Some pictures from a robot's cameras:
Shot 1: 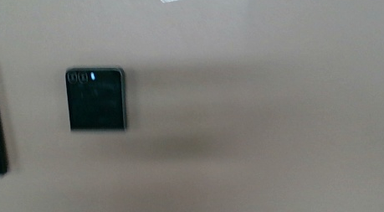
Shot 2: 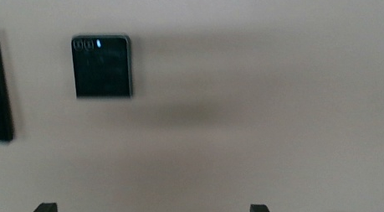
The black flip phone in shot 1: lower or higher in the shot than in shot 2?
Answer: lower
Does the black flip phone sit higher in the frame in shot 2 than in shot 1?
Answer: yes
